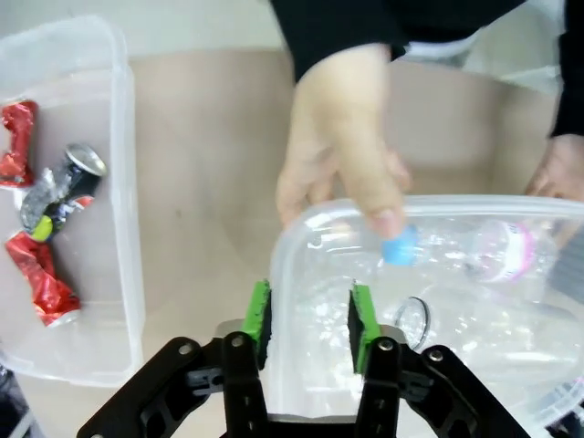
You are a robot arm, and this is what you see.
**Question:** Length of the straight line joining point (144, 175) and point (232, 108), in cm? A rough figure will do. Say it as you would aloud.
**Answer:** Twelve centimetres.

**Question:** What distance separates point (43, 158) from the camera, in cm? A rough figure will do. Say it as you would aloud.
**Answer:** Thirty centimetres.

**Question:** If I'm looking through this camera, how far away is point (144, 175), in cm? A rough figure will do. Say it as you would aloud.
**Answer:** Thirty-two centimetres.

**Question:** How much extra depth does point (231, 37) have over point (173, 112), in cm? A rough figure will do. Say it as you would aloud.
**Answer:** Seventy-three centimetres.

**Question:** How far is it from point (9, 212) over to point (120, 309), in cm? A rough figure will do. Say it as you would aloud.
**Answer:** Nineteen centimetres.

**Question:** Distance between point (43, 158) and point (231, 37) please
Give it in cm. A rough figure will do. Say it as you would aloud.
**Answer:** Ninety-six centimetres.

